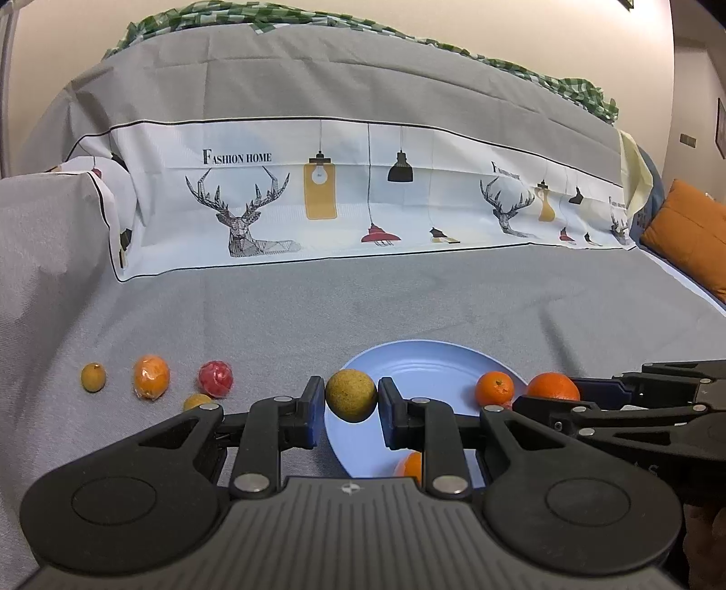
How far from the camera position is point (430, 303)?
453 millimetres

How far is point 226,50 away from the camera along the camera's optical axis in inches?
18.36

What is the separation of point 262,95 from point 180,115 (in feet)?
0.503

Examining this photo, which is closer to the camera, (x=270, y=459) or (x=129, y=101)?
(x=270, y=459)

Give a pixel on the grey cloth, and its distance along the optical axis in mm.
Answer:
(409, 300), 458 mm

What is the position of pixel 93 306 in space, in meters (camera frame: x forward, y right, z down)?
(0.325, -0.321, 0.002)

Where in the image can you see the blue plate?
(409, 359)

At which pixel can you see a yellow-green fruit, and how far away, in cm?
(350, 395), 13.6 cm

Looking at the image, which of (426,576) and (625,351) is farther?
(625,351)

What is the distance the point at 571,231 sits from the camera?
2.834ft

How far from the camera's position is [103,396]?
0.242 meters

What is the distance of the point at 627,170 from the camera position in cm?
92.5

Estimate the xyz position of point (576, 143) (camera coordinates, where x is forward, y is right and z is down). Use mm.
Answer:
(795, 682, -497)

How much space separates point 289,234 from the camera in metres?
0.587

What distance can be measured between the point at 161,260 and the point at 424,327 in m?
0.410

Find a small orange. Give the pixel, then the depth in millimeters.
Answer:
(495, 387), 284 millimeters

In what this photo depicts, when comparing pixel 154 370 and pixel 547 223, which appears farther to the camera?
pixel 547 223

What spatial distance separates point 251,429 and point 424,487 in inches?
1.87

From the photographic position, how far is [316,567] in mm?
40

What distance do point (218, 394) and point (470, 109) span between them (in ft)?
2.482

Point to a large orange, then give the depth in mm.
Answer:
(552, 386), 167 mm

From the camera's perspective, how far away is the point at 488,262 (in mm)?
604
